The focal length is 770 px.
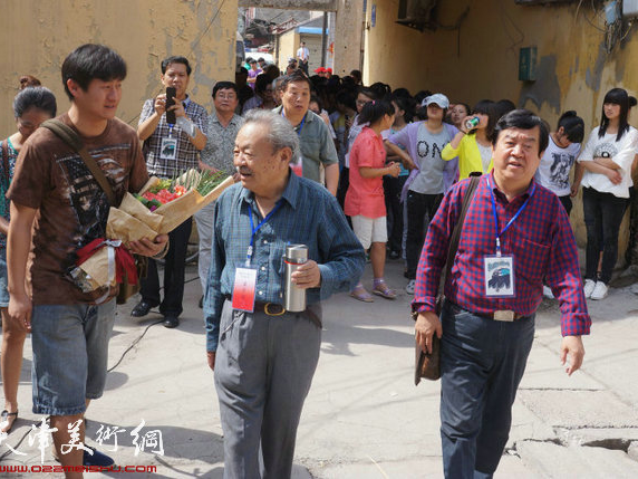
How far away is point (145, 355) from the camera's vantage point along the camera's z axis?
5.76m

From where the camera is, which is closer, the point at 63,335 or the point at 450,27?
the point at 63,335

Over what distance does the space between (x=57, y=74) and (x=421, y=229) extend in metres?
4.14

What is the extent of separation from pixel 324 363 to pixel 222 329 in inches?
103

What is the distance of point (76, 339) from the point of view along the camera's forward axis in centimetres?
340

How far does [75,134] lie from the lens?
3327mm

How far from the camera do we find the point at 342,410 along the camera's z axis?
4913mm

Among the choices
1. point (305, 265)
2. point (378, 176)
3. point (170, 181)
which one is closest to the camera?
point (305, 265)

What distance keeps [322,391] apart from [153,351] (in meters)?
1.45

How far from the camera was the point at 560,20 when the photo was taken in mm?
10049

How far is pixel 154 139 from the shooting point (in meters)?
6.28

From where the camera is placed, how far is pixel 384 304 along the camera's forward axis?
756 centimetres

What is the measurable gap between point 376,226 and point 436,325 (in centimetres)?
410

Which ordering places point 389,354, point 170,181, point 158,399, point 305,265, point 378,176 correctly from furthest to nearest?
point 378,176 > point 389,354 > point 158,399 > point 170,181 > point 305,265

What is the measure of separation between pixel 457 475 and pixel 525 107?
27.1ft

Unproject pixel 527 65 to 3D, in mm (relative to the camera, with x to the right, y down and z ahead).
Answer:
(2909, -2433, 10745)

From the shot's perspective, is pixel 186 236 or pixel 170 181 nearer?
pixel 170 181

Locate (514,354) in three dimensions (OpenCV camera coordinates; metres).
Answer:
(0.87, 0.51, 3.43)

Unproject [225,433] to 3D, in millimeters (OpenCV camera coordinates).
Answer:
(-388, 809, 3207)

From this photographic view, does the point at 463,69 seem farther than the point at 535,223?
Yes

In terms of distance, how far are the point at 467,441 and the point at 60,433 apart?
179 cm

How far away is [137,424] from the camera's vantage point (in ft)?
14.9

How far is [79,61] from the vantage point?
10.7 feet
